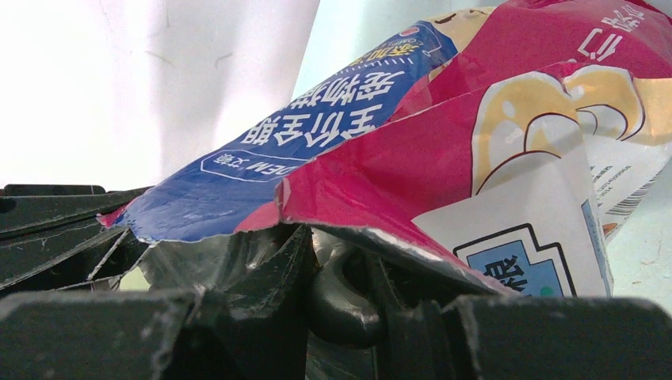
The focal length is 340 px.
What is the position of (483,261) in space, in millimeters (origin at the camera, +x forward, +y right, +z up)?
(103, 44, -21)

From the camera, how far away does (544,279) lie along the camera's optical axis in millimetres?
103

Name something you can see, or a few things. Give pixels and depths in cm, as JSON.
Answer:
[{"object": "dark grey scoop handle", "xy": [337, 305], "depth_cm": 9.1}, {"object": "bag", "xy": [475, 119], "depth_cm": 9.9}]

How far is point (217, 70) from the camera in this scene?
574 mm

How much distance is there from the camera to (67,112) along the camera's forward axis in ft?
1.628

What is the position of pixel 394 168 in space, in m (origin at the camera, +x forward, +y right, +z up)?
(0.099, 0.016, 0.006)

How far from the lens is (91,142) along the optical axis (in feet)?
1.790

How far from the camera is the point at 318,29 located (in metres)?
0.539

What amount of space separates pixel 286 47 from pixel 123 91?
0.885 feet

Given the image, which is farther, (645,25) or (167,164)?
(167,164)

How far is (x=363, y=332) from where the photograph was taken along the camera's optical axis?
8.5 cm

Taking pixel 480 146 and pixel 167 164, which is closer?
pixel 480 146

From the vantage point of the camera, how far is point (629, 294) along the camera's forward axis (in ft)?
0.877

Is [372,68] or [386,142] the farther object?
[372,68]

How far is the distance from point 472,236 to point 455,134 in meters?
0.031

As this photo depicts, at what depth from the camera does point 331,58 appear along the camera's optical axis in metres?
0.523

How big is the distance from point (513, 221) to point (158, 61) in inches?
22.32

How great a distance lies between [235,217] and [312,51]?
0.502 meters
